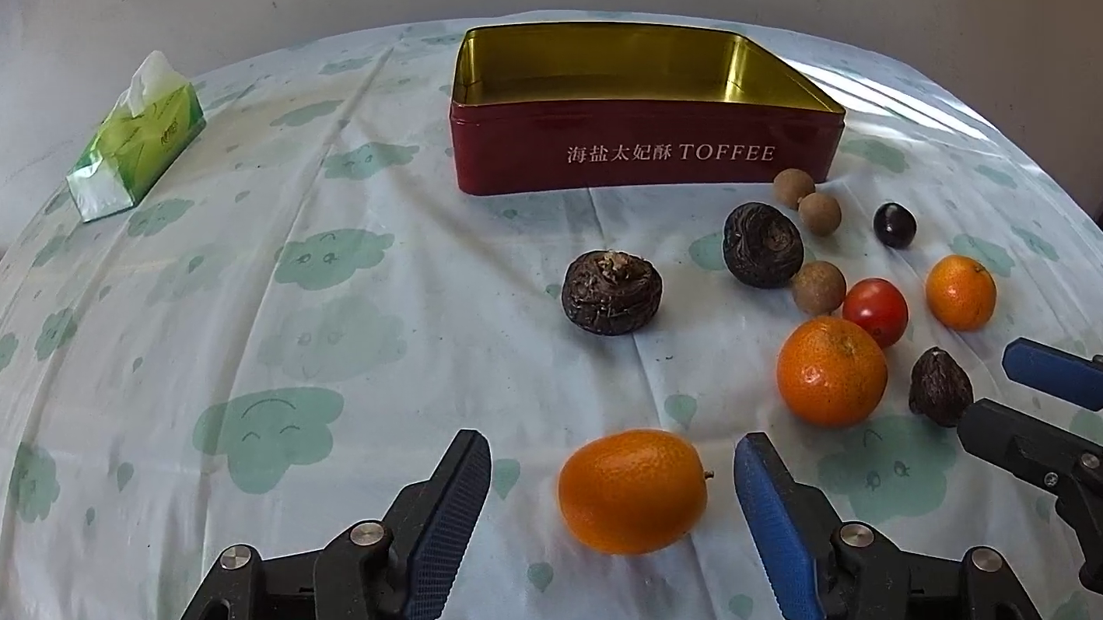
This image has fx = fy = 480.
Query: Of the two ends of the x-interval covering the dark wrinkled fruit at <610, 294> and the orange at <831, 368>, which, left or right, is set by the orange at <831, 368>?
Result: right
Query: If a tape measure were stretched from the orange at <831, 368> to the dark wrinkled fruit at <610, 294>, which way would it unroll in the image, left or right?
Result: left
